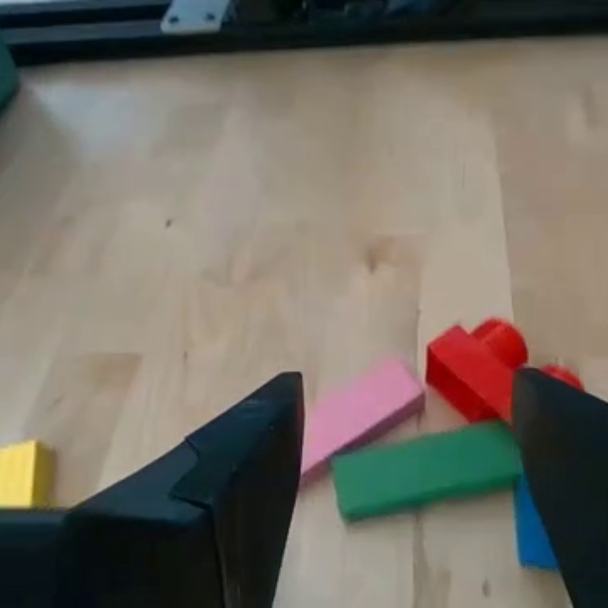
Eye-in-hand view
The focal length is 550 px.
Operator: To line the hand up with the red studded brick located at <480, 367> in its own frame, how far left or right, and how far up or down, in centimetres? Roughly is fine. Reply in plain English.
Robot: The alignment correction needed for the red studded brick located at <480, 367> in the gripper frame is 4 cm to the right and 4 cm down.
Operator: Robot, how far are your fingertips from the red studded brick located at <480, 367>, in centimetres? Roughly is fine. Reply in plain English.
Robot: From the end effector fingertips to the red studded brick located at <480, 367> it is 12 cm.
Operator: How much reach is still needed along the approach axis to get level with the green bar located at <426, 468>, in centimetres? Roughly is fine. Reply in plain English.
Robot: Looking down the gripper's axis, the fingertips are behind the green bar located at <426, 468> by 9 cm.
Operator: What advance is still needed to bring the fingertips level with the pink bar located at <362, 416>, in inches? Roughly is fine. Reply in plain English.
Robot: For the fingertips to be even with the pink bar located at <362, 416>, the arm must advance 4 in.
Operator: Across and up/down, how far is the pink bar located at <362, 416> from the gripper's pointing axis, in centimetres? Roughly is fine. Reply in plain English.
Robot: Aligning the claw with the pink bar located at <362, 416> in the end effector's frame takes 1 cm to the left and 7 cm down.
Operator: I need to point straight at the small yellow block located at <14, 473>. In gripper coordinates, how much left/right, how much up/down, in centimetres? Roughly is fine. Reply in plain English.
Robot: To center the small yellow block located at <14, 473> on the tool axis, the gripper moves 16 cm to the left and 9 cm down.
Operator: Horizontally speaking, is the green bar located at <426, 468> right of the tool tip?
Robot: Yep.
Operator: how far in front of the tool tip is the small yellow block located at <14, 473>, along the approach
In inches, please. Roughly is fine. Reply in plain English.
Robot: Along the tool axis, the small yellow block located at <14, 473> sits beyond the tool tip by 4 in.
